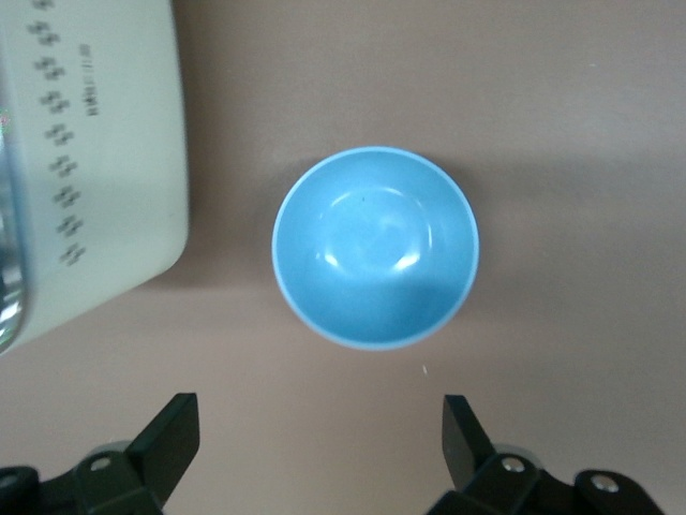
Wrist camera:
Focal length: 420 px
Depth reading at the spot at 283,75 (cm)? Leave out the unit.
30.4
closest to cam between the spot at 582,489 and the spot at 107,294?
spot at 582,489
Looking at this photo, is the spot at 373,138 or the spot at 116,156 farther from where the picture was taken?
spot at 373,138
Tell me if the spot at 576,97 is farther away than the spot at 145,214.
Yes
